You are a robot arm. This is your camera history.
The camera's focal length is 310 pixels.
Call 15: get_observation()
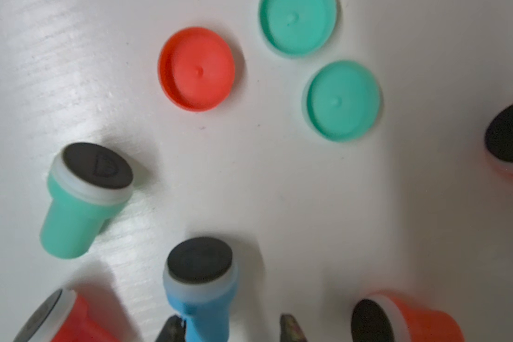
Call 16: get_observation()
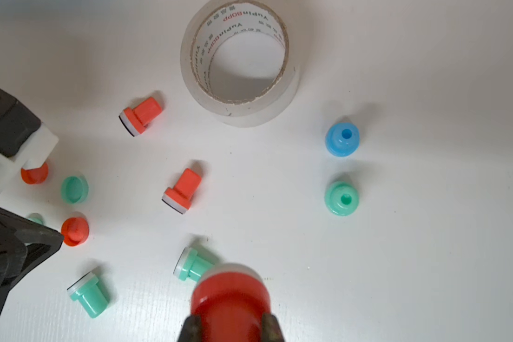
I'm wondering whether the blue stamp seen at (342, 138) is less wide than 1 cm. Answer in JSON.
{"result": false}
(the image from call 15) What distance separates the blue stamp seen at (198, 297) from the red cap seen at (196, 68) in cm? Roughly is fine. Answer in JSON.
{"result_cm": 7}
